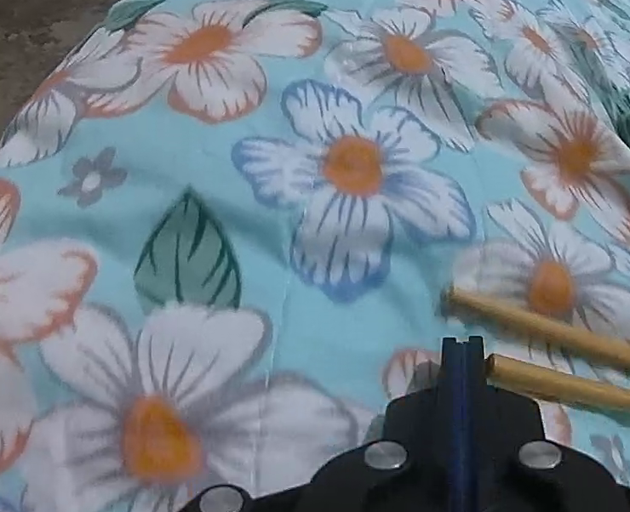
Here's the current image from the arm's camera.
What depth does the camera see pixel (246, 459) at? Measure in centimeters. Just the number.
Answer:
9.7
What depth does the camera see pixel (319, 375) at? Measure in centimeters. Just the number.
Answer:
11.1
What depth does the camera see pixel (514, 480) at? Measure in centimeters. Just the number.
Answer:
7.5
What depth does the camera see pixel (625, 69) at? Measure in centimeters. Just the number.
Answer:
24.5
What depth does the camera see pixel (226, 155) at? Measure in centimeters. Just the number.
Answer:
13.0
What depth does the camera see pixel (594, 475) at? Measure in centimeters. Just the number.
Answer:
6.7
